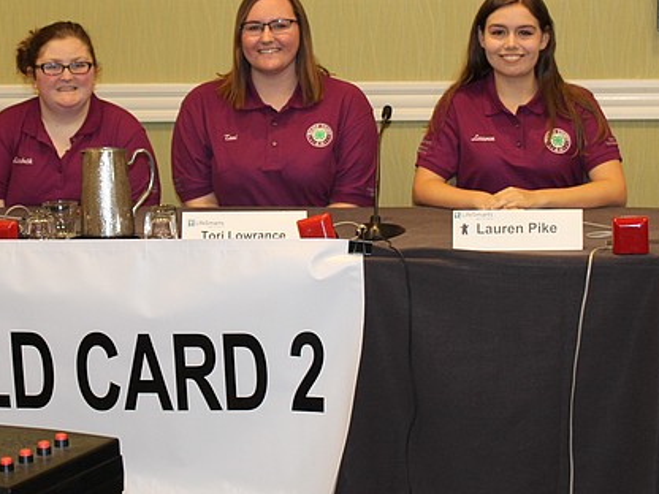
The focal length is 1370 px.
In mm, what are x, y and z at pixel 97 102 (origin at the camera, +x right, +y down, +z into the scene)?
(-627, -392, 3664)

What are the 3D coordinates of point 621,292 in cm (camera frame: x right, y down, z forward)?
(54, 8, 259)

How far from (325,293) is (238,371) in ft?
0.72

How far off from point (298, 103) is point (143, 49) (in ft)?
3.30

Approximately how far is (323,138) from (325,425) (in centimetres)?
118

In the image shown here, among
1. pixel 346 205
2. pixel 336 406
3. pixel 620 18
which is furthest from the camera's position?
pixel 620 18

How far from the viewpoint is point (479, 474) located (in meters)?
2.70

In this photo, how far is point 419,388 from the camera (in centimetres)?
267

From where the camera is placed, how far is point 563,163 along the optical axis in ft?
11.5

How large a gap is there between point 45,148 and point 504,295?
148 centimetres

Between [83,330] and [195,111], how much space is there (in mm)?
1203

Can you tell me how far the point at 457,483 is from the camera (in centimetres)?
271

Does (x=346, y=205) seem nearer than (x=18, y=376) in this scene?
No

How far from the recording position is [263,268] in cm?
255

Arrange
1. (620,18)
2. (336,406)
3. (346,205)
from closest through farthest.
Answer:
(336,406) < (346,205) < (620,18)

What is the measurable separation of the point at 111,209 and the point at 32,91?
6.02 feet

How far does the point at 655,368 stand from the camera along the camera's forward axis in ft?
8.46

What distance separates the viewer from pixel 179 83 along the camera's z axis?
4450 millimetres

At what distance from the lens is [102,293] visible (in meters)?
2.60

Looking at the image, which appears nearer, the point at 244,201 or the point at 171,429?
the point at 171,429

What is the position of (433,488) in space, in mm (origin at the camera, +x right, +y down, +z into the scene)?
(201, 472, 2714)

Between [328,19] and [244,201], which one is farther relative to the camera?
[328,19]

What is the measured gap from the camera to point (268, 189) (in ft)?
11.8
